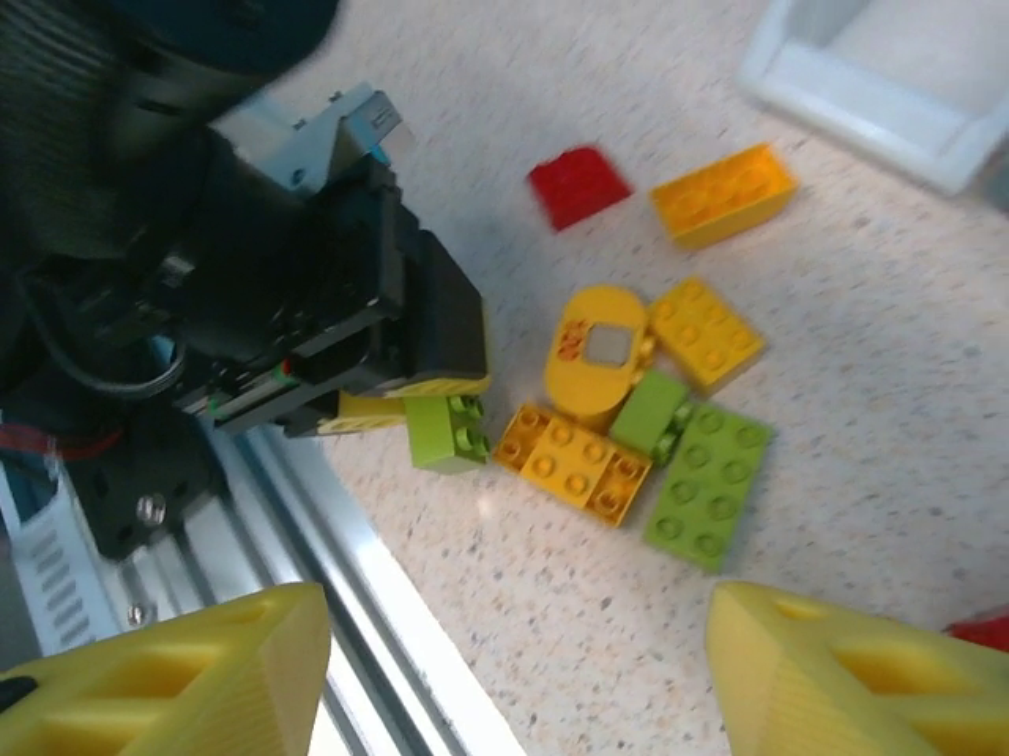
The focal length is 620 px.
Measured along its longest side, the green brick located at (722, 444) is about 6 cm.
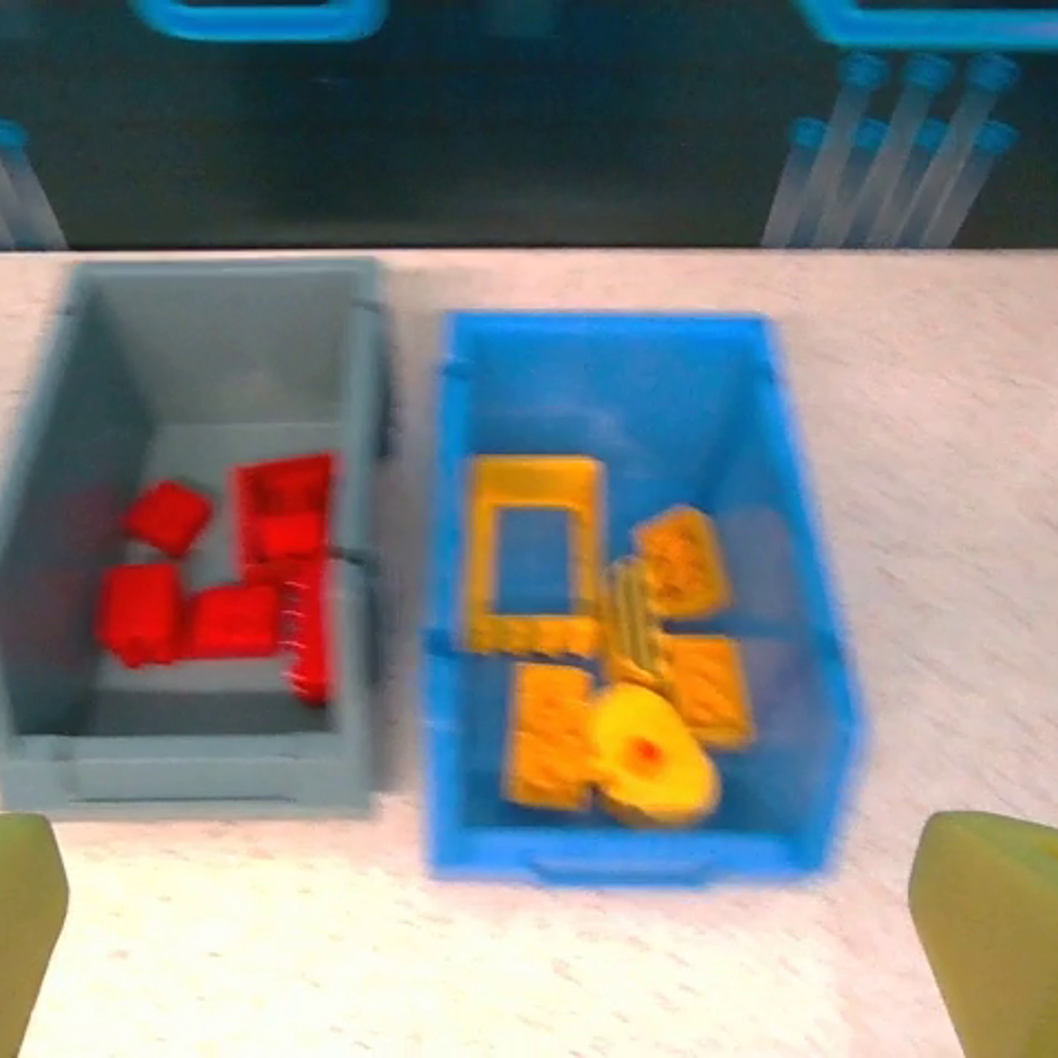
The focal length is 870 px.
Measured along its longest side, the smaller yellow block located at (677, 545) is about 6 cm.
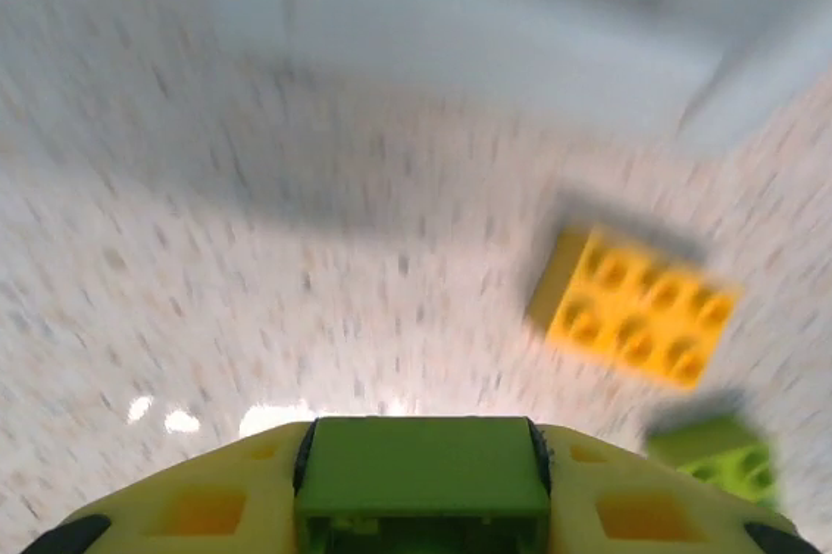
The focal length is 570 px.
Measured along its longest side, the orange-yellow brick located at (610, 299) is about 5 cm.
